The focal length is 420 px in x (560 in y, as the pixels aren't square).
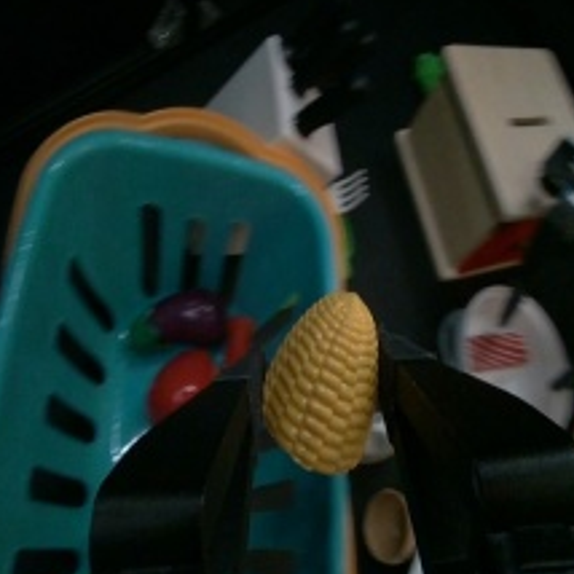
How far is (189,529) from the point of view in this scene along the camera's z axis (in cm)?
7.0

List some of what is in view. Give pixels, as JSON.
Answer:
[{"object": "turquoise slatted basket", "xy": [73, 320]}]

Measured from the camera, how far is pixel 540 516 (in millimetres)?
69

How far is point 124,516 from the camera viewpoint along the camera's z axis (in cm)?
7.1

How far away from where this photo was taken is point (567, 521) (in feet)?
0.23

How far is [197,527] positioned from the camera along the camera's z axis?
0.229 feet

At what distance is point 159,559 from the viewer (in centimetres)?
7.0

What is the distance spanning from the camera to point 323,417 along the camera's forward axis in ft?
0.39
